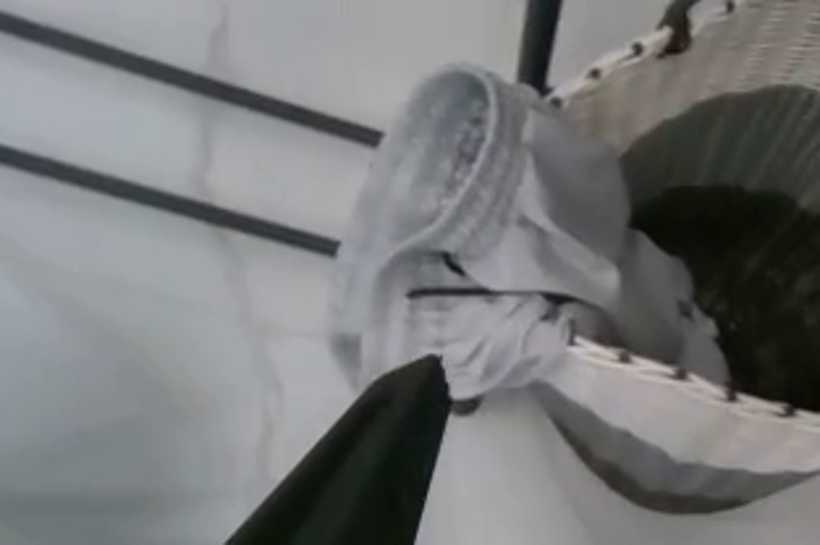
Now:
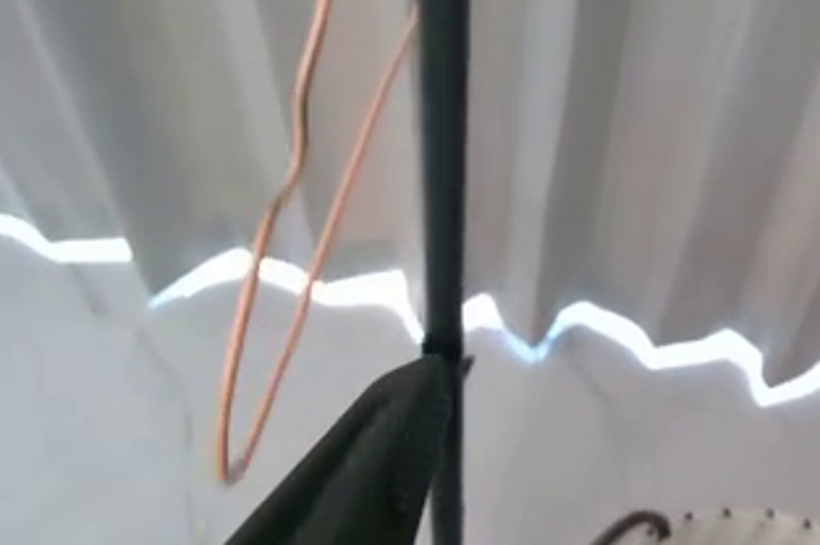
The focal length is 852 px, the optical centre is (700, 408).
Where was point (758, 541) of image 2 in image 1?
out of view
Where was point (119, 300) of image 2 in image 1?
out of view
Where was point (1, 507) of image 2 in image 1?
out of view
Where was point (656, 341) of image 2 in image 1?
out of view
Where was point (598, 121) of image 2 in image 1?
out of view
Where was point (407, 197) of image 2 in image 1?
out of view
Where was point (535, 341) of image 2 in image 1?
out of view
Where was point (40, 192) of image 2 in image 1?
out of view
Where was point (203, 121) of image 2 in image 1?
out of view
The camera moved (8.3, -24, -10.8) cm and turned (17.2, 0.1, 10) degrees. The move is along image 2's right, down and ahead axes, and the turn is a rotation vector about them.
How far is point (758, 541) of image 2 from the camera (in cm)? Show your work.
In image 1: out of view, so can't triangulate
Estimated depth: about 84.0 cm
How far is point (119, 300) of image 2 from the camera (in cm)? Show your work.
In image 1: out of view, so can't triangulate
Estimated depth: about 128.8 cm
